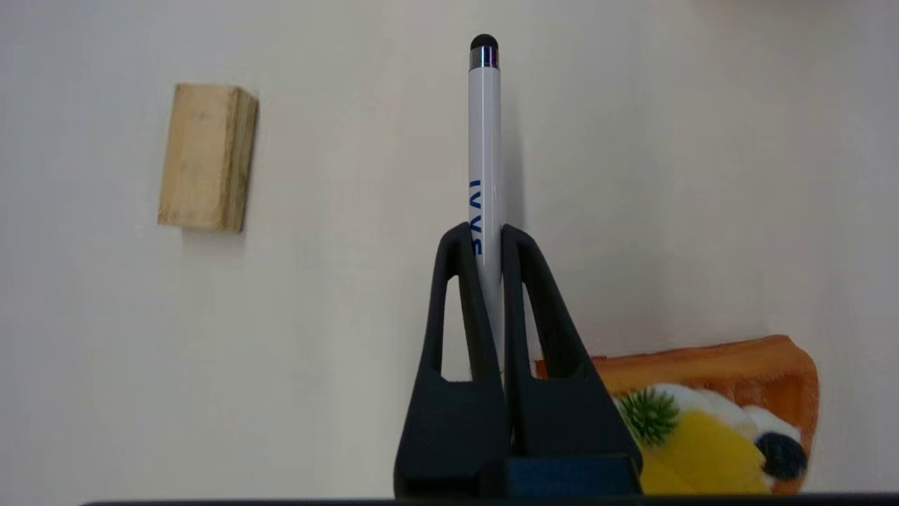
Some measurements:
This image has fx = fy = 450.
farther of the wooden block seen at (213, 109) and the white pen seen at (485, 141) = wooden block
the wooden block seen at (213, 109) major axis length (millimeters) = 58
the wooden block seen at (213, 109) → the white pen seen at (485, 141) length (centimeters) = 12.5
